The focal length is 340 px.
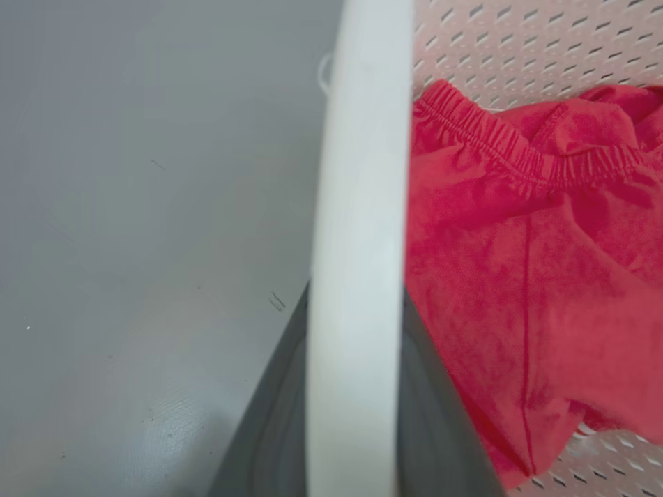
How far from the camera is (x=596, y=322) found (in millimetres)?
98

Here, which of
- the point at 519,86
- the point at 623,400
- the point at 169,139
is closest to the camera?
the point at 623,400

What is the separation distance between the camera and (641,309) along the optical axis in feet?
0.319

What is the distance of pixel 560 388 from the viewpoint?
9.7 centimetres

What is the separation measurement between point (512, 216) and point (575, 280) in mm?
31

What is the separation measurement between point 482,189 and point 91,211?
0.640ft

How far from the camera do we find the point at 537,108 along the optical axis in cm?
13.2

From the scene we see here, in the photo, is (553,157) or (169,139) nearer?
(553,157)

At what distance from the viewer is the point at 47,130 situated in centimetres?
18.3

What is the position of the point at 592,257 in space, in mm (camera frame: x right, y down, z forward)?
(82, 3, 103)

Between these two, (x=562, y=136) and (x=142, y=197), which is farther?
(x=142, y=197)

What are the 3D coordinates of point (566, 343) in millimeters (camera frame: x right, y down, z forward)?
(70, 28, 99)

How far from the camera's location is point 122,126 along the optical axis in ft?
0.605

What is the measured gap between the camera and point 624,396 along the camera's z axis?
0.096m

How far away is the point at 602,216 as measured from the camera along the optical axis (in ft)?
0.363

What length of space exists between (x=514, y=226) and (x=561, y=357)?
0.046 m

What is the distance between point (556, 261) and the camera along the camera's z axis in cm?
10.8

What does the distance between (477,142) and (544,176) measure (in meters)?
0.028

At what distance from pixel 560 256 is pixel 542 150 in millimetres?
46

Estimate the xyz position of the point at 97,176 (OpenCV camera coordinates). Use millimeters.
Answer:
(-126, -39, 183)

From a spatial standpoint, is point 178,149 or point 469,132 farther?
point 178,149

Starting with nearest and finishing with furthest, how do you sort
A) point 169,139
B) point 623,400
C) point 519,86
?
point 623,400
point 519,86
point 169,139
